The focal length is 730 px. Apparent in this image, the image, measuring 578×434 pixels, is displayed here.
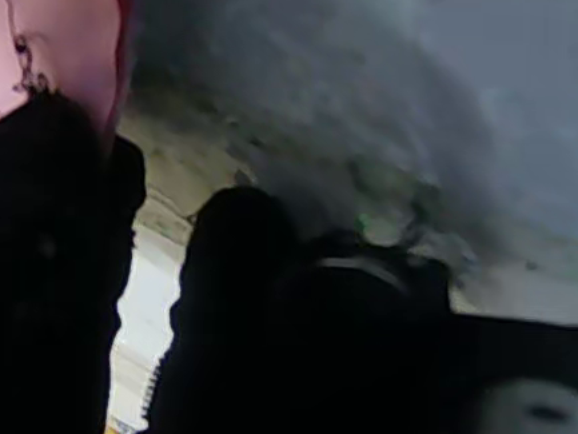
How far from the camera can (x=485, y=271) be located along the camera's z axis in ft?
0.36

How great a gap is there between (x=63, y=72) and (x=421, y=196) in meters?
0.06

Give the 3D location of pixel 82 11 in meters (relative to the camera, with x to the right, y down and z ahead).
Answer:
(-0.029, -0.029, 0.100)

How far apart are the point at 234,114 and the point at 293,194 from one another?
0.64 inches

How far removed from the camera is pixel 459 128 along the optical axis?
0.296ft

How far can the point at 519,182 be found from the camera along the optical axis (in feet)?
0.31

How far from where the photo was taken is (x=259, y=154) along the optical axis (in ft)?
0.36

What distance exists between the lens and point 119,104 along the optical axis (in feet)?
0.36

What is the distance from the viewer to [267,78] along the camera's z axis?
3.78 inches

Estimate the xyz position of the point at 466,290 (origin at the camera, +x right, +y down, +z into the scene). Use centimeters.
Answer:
(2.4, 1.1, 11.5)

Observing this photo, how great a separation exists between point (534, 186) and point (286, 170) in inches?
1.28

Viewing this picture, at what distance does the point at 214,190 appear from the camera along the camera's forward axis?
0.12 meters

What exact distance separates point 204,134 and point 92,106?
0.02 metres

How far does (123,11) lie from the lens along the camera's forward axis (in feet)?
0.31

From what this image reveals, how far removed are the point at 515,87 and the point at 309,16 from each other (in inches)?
0.88

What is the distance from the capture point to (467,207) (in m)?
0.10

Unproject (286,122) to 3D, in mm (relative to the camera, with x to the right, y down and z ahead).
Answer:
(-1, -13, 101)
